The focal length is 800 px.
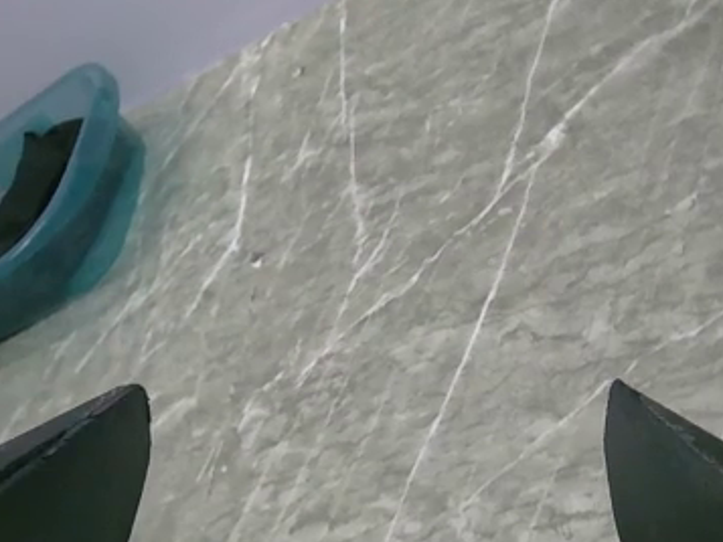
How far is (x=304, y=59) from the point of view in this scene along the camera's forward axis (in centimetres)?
70.5

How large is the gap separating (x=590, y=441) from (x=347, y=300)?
0.648 ft

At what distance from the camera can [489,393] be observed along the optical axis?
40.0 cm

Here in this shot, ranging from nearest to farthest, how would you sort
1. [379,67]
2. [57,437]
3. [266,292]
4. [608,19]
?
[57,437] → [608,19] → [266,292] → [379,67]

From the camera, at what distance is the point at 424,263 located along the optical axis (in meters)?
0.48

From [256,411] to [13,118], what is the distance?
0.50 meters

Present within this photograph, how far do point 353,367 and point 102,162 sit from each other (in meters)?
0.34

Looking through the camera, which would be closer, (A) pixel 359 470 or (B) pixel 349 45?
(A) pixel 359 470

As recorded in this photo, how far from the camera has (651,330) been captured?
1.193ft

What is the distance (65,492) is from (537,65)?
46.0 cm

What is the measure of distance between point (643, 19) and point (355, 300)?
245 millimetres

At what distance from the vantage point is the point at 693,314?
0.35 metres

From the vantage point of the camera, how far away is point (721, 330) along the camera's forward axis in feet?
1.12

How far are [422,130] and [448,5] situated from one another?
0.414ft

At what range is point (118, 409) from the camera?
0.13 metres

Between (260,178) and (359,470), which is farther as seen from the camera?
(260,178)

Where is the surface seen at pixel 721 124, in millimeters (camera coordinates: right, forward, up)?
(185, 401, 75)

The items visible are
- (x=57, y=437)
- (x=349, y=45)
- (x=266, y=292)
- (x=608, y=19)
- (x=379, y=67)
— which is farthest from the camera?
(x=349, y=45)

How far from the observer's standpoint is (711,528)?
0.09 meters

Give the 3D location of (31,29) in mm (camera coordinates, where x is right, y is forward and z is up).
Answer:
(-327, 815, 240)

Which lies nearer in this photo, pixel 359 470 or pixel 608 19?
pixel 359 470

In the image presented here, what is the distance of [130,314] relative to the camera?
657 mm

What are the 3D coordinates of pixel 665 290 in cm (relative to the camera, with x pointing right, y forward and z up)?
(14.4, 37.0, -0.9)
